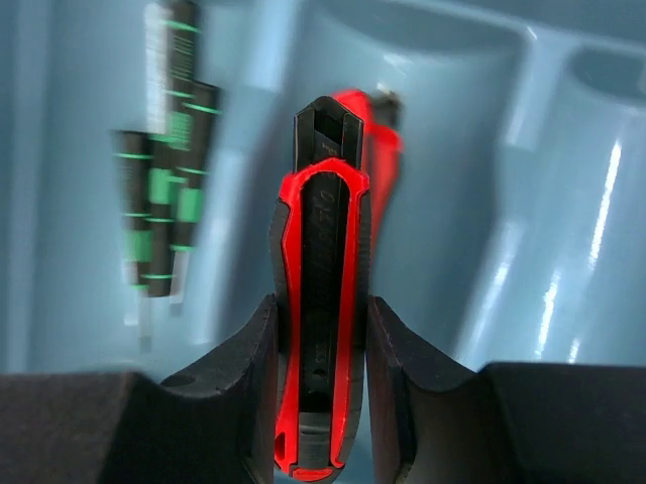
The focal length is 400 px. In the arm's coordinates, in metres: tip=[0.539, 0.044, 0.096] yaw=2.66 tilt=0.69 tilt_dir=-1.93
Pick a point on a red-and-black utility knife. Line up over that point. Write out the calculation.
Red-and-black utility knife: pixel (321, 333)
Where the gripper would land: (322, 306)
Gap right in the picture ≈ 0.003 m
Gap up in the picture ≈ -0.001 m
Picture right, in the arm's axes = (cos(yaw), sin(yaw)) = (cos(2.66), sin(2.66)) = (-0.886, 0.463)
Picture up, in the arm's axes = (-sin(yaw), cos(yaw)) = (-0.463, -0.886)
Move = gap right × picture right + gap up × picture up = 0.003 × (-0.886, 0.463) + (-0.001) × (-0.463, -0.886) = (-0.002, 0.002) m
Target = tip + move = (0.539, 0.044) + (-0.002, 0.002) = (0.537, 0.046) m
Length of the move = √((-0.002)² + 0.002²) = 0.003 m
Lined up already (within 0.02 m)? 0.003 < 0.02, so yes
